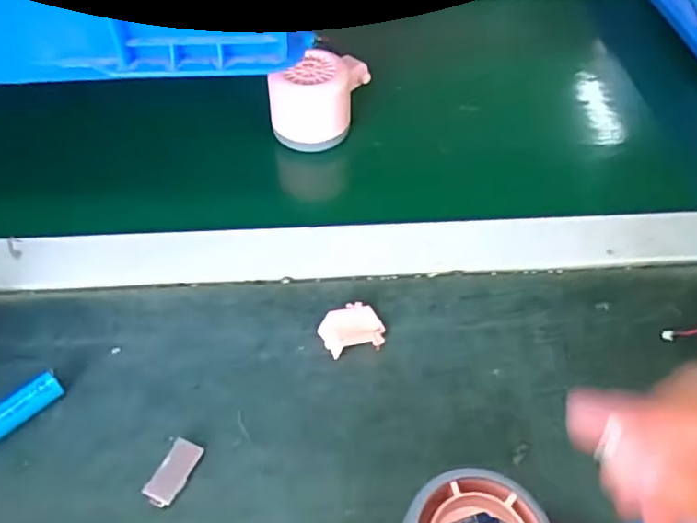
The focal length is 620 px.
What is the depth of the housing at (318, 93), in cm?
46.1
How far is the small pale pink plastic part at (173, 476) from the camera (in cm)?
29.7
